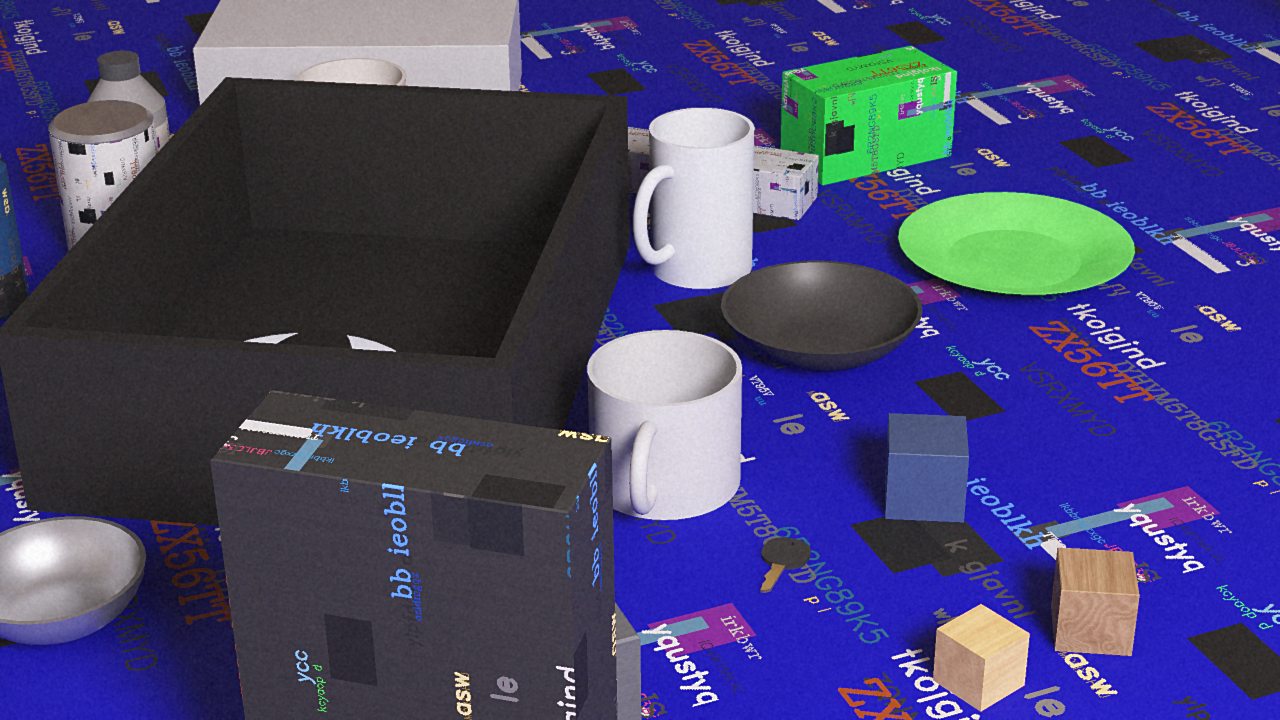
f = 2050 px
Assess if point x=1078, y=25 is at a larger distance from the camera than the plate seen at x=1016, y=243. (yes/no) Yes.
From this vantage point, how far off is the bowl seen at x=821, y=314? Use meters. 1.42 meters.
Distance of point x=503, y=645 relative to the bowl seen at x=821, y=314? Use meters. 0.60 meters.
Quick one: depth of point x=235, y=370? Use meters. 1.15 meters.
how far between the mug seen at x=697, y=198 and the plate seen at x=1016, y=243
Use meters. 0.25 meters.
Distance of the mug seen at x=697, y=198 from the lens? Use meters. 1.43 meters.
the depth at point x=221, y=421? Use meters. 1.17 meters.
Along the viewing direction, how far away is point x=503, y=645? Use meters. 0.86 meters.
